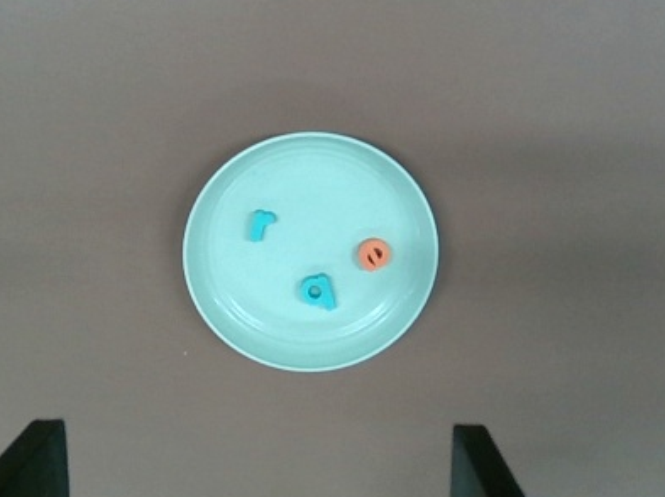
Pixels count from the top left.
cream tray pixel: no cream tray in view
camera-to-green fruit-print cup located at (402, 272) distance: no green fruit-print cup visible
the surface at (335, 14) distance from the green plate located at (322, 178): 12 centimeters
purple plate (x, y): not in frame
